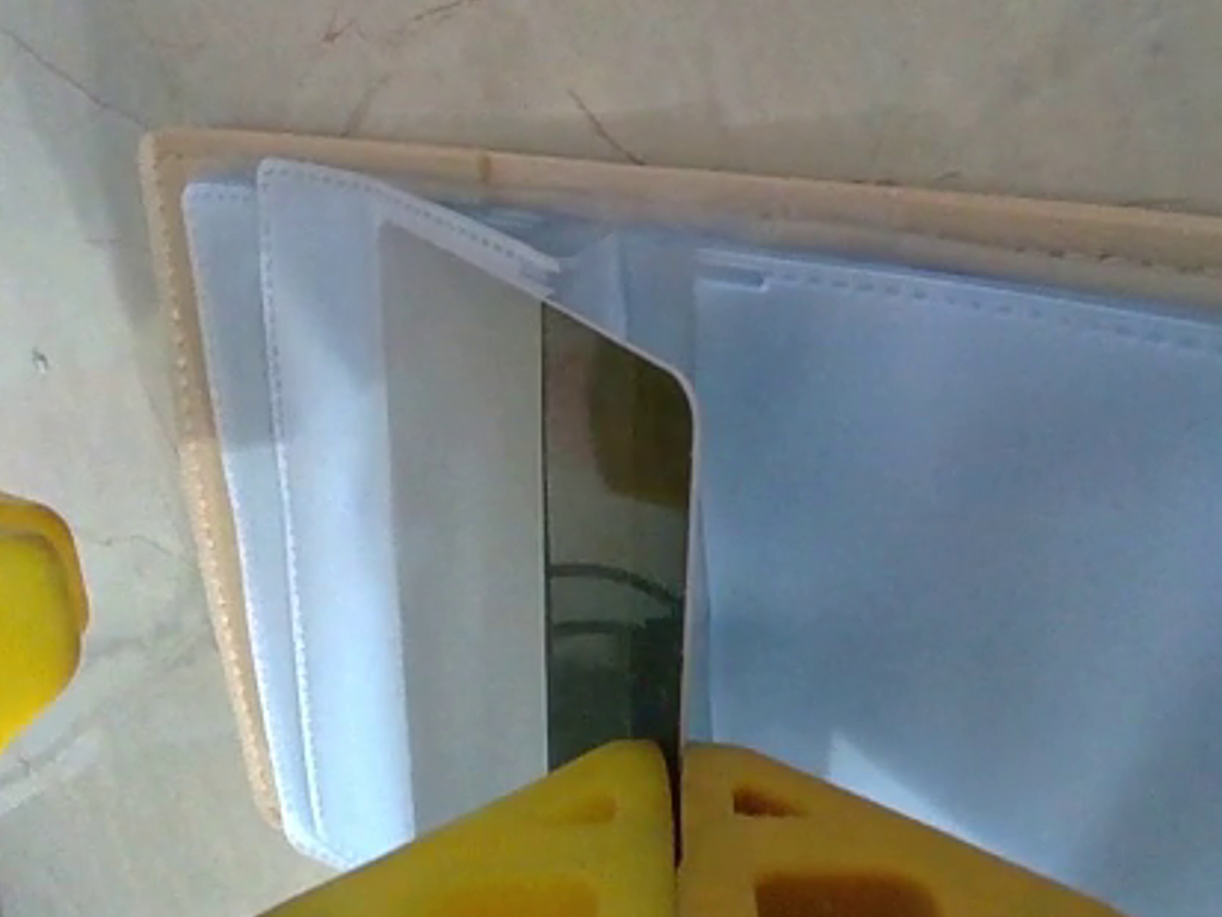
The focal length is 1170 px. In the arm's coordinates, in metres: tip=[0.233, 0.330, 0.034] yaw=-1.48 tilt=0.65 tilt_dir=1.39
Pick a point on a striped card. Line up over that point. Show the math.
Striped card: pixel (616, 548)
Spot straight below the gripper: (790, 710)
Error right in the image ≈ -0.020 m
Error up in the image ≈ 0.010 m
Image right, in the arm's axes = (cos(yaw), sin(yaw)) = (cos(-1.48), sin(-1.48)) = (0.091, -0.996)
Image up, in the arm's axes = (-sin(yaw), cos(yaw)) = (0.996, 0.091)
Move = error right × image right + error up × image up = -0.020 × (0.091, -0.996) + 0.010 × (0.996, 0.091) = (0.008, 0.021) m
New position = tip + move = (0.233, 0.330) + (0.008, 0.021) = (0.241, 0.351) m
Length of the move = √(0.008² + 0.021²) = 0.022 m
Lined up before the move (within 0.02 m)? 0.022 ≥ 0.02, so no
